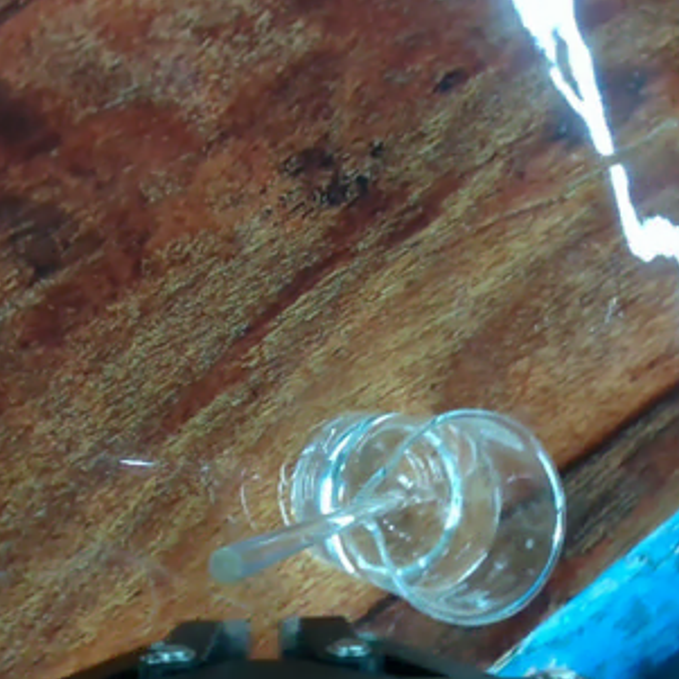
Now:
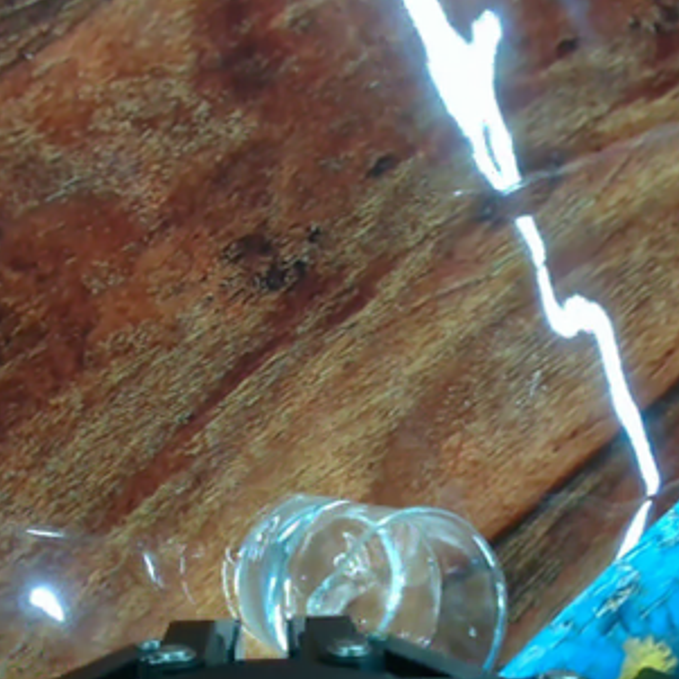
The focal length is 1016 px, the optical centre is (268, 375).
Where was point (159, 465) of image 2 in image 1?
[214, 376]
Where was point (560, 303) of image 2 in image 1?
[642, 224]
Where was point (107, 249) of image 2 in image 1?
[164, 158]
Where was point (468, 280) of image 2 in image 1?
[539, 201]
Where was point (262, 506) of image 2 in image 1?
[319, 422]
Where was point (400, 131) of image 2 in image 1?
[470, 46]
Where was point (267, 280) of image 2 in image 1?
[327, 195]
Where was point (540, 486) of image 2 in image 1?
[614, 416]
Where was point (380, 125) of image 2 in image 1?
[448, 38]
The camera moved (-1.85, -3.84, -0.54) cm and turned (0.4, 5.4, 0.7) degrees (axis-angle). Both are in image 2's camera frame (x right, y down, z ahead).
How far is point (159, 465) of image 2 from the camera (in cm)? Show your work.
In image 1: (214, 376)
Lens distortion: small
With the camera's turn undone = (214, 376) rotated by (-0.4, -5.4, -0.7) degrees = (117, 384)
Parallax in y = 384 - 465 = -81 px
Pixels from centre = 384 - 375 = 9 px
Depth = (focal length * move down - pixels from centre * move ahead) / parallax = (1016 * (-3.84) - 9 * (-0.54)) / (-81) = (-3901.44 - (-4.86)) / (-81) = -3896.58 / (-81) = 48.1 cm
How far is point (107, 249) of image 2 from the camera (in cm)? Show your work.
In image 1: (164, 158)
Lens distortion: small
With the camera's turn undone = (164, 158) rotated by (-0.4, -5.4, -0.7) degrees = (64, 164)
Parallax in y = 164 - 249 = -85 px
Pixels from centre = 164 - 375 = -211 px
Depth = (focal length * move down - pixels from centre * move ahead) / parallax = (1016 * (-3.84) - (-211) * (-0.54)) / (-85) = (-3901.44 - 113.94) / (-85) = -4015.38 / (-85) = 47.2 cm
